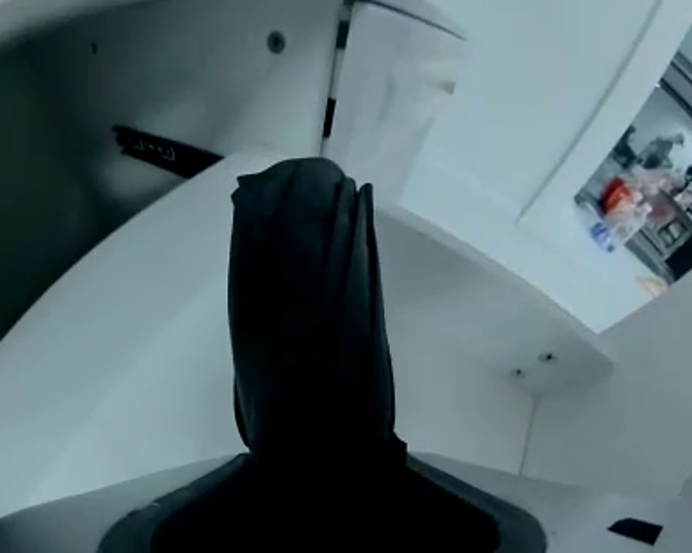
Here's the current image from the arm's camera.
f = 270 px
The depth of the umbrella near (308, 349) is 8.9 centimeters.
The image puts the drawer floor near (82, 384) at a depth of 10.1 centimeters.
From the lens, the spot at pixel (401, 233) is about 17.3 centimeters away.
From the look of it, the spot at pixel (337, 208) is 10.8 centimeters from the camera.
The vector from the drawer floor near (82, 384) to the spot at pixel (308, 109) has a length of 21.7 centimeters.
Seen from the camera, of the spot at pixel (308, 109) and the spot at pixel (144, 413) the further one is the spot at pixel (308, 109).
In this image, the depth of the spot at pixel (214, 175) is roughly 15.8 centimeters.
